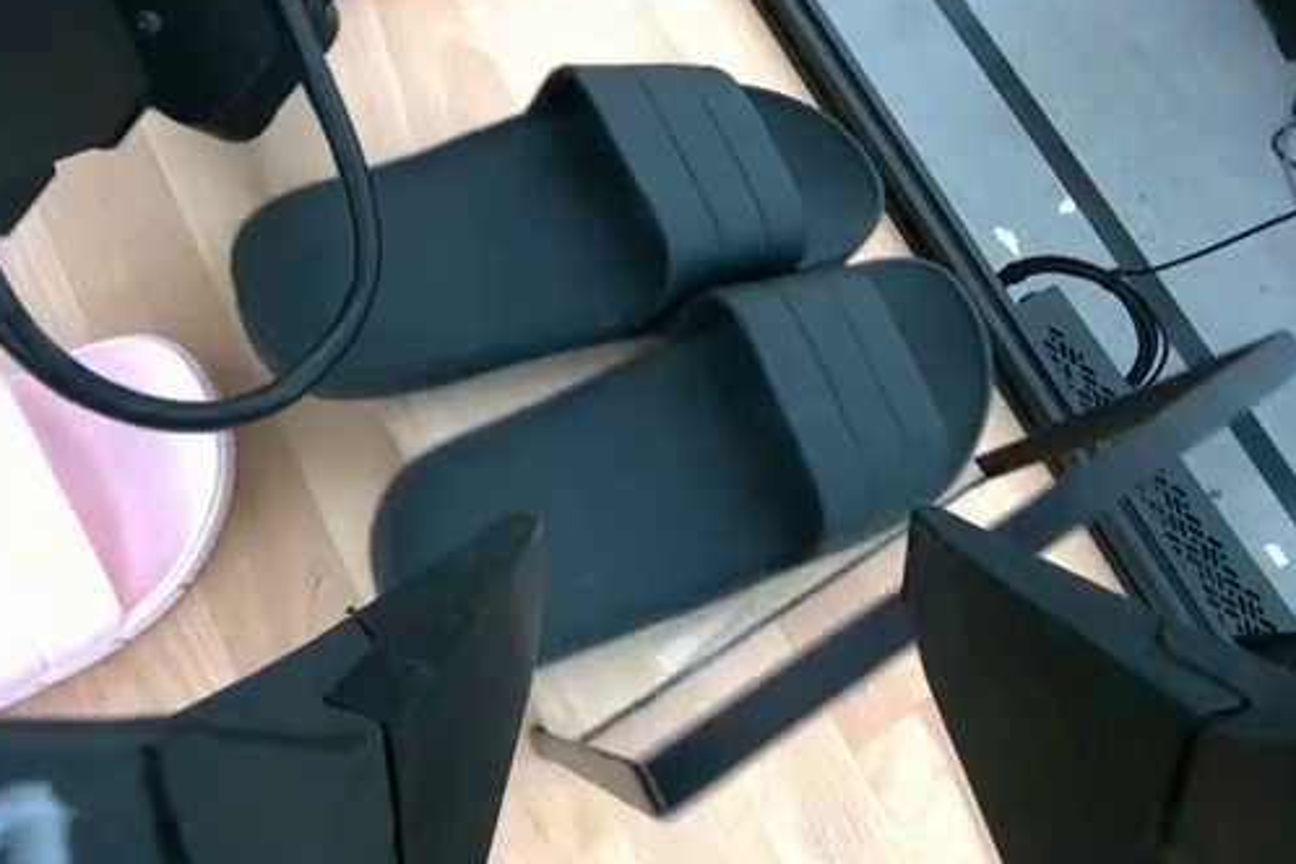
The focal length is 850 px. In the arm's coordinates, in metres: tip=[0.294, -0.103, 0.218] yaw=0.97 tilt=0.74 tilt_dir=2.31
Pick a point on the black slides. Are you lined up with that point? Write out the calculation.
Black slides: at (662, 370)
Where the gripper would land if lowered straight down: (562, 642)
Gap right in the picture: about 0.032 m
Gap up in the picture: about 0.092 m
Picture right, in the arm's axes = (cos(yaw), sin(yaw)) = (cos(0.97), sin(0.97)) = (0.565, 0.825)
Picture up, in the arm's axes = (-sin(yaw), cos(yaw)) = (-0.825, 0.565)
Move = gap right * picture right + gap up * picture up = 0.032 * (0.565, 0.825) + 0.092 * (-0.825, 0.565) = (-0.058, 0.078) m
Goal = tip + move = (0.294, -0.103) + (-0.058, 0.078) = (0.236, -0.025) m
Distance to move = sqrt((-0.058)^2 + 0.078^2) = 0.097 m
Lined up (within 0.02 m)? 0.097 >= 0.02, so no
